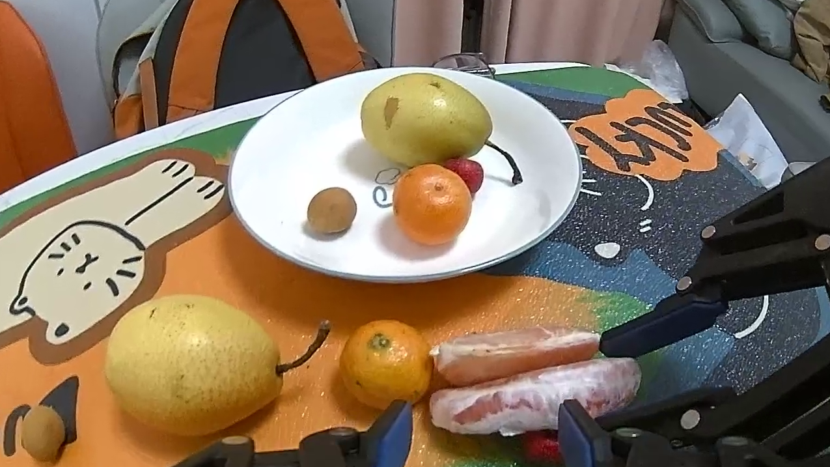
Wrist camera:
Of the tangerine at (431, 197) and the pear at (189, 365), is the tangerine at (431, 197) the one that isn't nearer the camera? -> Yes.
If the tangerine at (431, 197) started tipping sideways toward the pear, which side of the tangerine at (431, 197), right or left as the camera sees it, would need a brace? -> Left.
Which is horizontally closer to the left edge of the image, the pear or the tangerine at (431, 197)? -> The pear.
If someone blew on the orange-and-black backpack at (239, 36) from the side facing the middle of the photo, which way would it drift in the image, left or right? -> Left.
